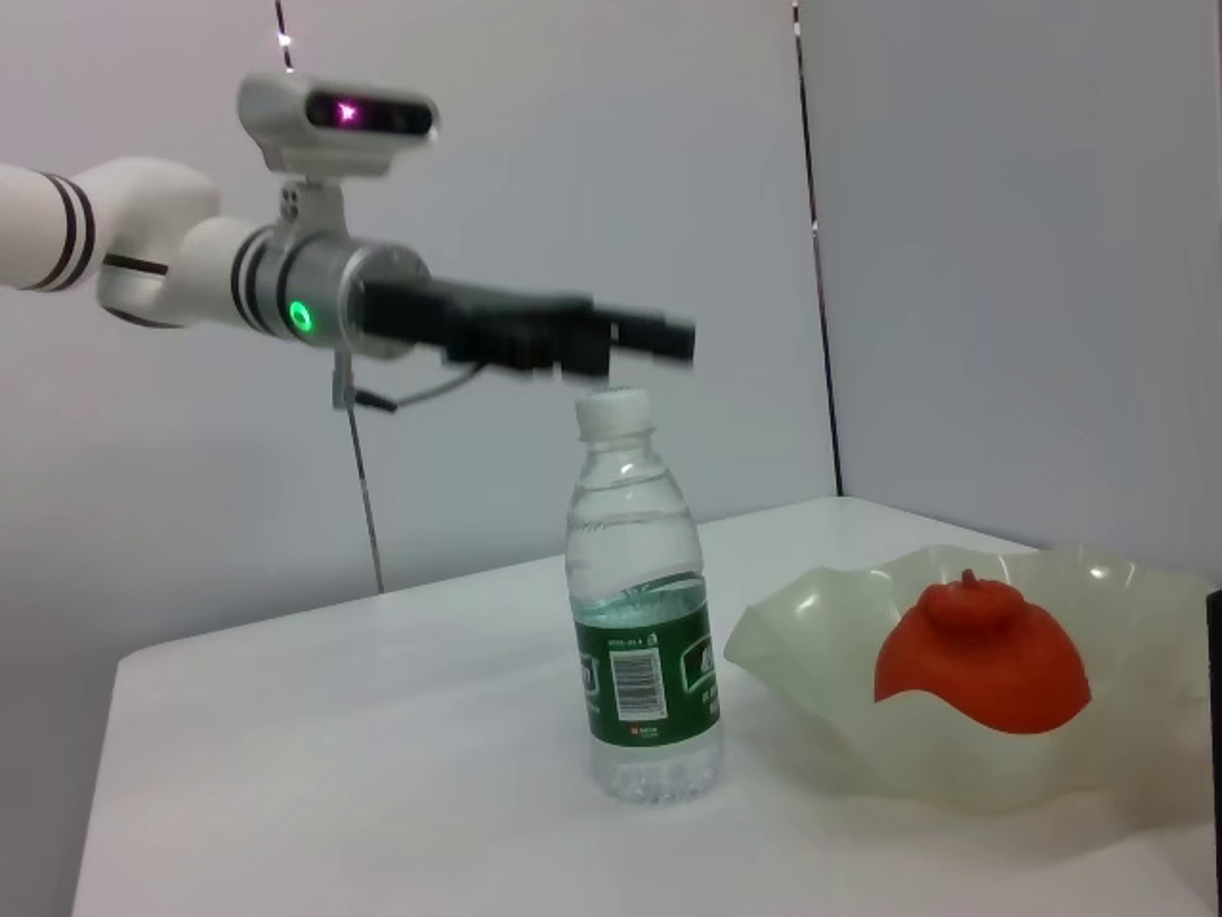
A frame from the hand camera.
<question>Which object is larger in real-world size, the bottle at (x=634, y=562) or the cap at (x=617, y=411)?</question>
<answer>bottle</answer>
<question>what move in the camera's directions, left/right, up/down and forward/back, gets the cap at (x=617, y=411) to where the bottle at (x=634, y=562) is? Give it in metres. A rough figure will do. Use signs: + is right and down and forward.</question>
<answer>[+0.01, +0.06, +0.00]</answer>
